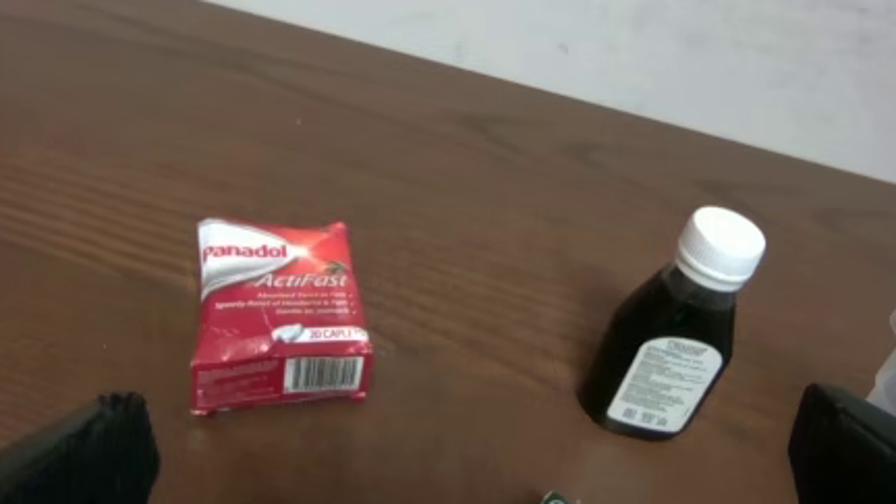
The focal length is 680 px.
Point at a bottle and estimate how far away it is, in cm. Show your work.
Position in the image: (666, 347)
Opposite edges: (632, 295), (729, 358)
Size in the image = √((729 - 632)² + (358 - 295)²) = 116 px
True size ≈ 4.7 cm
Distance from the camera = focal length · true size / size in the image = 680 · 4.7 / 116 = 27.6 cm
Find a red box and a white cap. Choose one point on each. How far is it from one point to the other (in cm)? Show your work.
Red box: at (283, 351), depth ≈ 26.5 cm
White cap: at (722, 243), depth ≈ 25.5 cm
Difference across the image ≈ 17.5 cm
Depth difference = 26.5 - 25.5 = 1.0 cm
Total distance = √(difference across the image² + depth difference²) = √(17.5² + 1.0²) = 17.5 cm
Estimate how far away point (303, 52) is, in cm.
57.5
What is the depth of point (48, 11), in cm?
54.4
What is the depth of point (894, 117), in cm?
57.7
